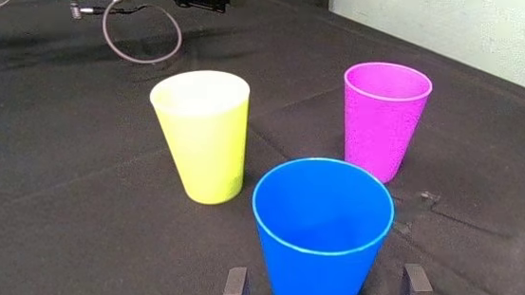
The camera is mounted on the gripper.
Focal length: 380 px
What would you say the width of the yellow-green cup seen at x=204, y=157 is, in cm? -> 5.1 cm
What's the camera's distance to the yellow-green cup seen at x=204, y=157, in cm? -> 24.5 cm
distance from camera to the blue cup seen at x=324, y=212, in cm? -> 21.3 cm
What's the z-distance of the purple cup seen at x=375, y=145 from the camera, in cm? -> 27.9 cm
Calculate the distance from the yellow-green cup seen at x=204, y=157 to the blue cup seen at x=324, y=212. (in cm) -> 8.9 cm
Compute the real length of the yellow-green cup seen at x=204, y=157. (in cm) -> 9.5 cm
